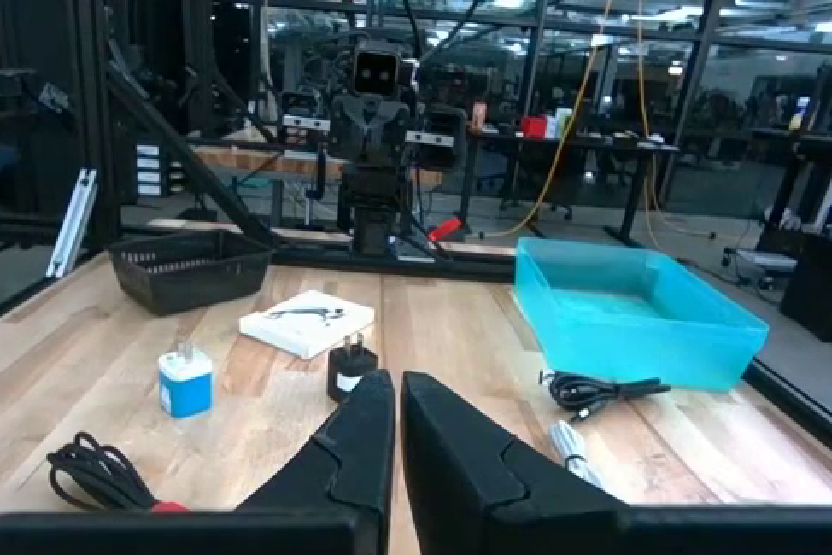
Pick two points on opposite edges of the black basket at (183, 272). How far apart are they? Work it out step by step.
Real size ≈ 16.1 cm
Edge pixels: (120, 282), (268, 259)
Size in the image = √((268 − 120)² + (282 − 259)²) = 150 px
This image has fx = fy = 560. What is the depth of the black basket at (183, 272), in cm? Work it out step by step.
Distance = focal length × real size / size in the image = 560 × 16.1 / 150 = 60.1 cm
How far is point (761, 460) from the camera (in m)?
0.411
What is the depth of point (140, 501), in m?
0.298
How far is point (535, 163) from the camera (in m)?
3.961
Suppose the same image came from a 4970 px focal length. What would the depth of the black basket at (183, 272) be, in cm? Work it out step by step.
Distance = focal length × real size / size in the image = 4970 × 16.1 / 150 = 533.4 cm
